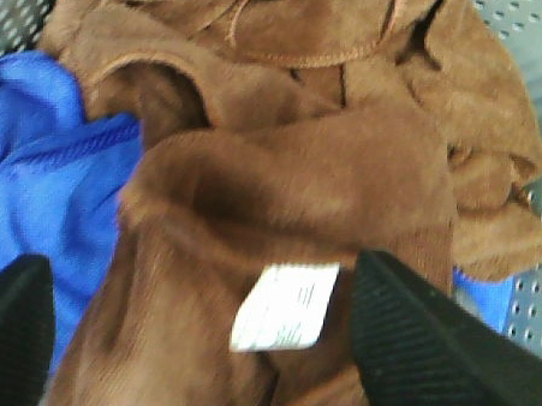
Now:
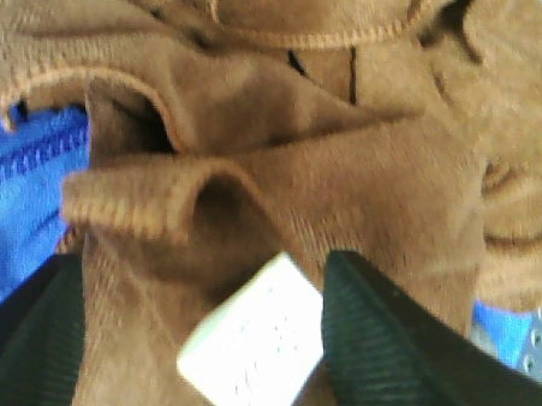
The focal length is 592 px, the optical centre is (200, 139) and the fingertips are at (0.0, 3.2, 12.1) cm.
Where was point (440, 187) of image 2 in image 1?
[412, 153]
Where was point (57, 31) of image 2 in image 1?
[125, 36]
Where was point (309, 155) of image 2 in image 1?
[311, 129]
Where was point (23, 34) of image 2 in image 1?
[102, 37]
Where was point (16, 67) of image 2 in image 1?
[100, 55]
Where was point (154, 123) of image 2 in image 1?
[189, 115]
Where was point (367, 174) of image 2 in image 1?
[355, 143]
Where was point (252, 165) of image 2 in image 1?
[268, 137]
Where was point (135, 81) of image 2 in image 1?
[183, 61]
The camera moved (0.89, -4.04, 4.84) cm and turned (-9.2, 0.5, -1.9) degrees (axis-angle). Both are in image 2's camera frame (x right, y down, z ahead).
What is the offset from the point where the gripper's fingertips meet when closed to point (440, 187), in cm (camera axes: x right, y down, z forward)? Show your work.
In image 1: (412, 153)
Lens distortion: small
Corrected for the turn = (412, 153) rotated by (9.2, -0.5, 1.9) degrees = (409, 65)
Parallax in y = 65 - 187 = -122 px
Pixels from centre = 65 - 139 = -74 px
Depth = (focal length * move down - pixels from centre * move ahead) / parallax = (592 * (-4.04) - (-74) * 4.84) / (-122) = (-2391.68 - (-358.16)) / (-122) = -2033.52 / (-122) = 16.7 cm
Right of the camera = (x - centre x) * depth / focal length = (440 - 200) * 16.7 / 592 = 6.8 cm
Down from the camera = (y - centre y) * depth / focal length = (187 - 139) * 16.7 / 592 = 1.4 cm
From the fingertips = (right, down, depth) - fingertips = (6.8, 1.4, 16.7) - (0.0, 3.2, 12.1) = (6.8, -1.8, 4.6) cm
Is that point where the fingertips would close? no
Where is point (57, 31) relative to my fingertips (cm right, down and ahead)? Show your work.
In image 1: (125, 36)
Lens distortion: small
Corrected for the turn = (125, 36) rotated by (9.2, -0.5, 1.9) degrees = (122, -68)
Parallax in y = -68 - 31 = -99 px
Pixels from centre = -68 - 139 = -207 px
Depth = (focal length * move down - pixels from centre * move ahead) / parallax = (592 * (-4.04) - (-207) * 4.84) / (-99) = (-2391.68 - (-1001.88)) / (-99) = -1389.8 / (-99) = 14.0 cm
Right of the camera = (x - centre x) * depth / focal length = (57 - 200) * 14.0 / 592 = -3.4 cm
Down from the camera = (y - centre y) * depth / focal length = (31 - 139) * 14.0 / 592 = -2.6 cm
From the fingertips = (right, down, depth) - fingertips = (-3.4, -2.6, 14.0) - (0.0, 3.2, 12.1) = (-3.4, -5.8, 1.9) cm
Is that point where the fingertips would close? no
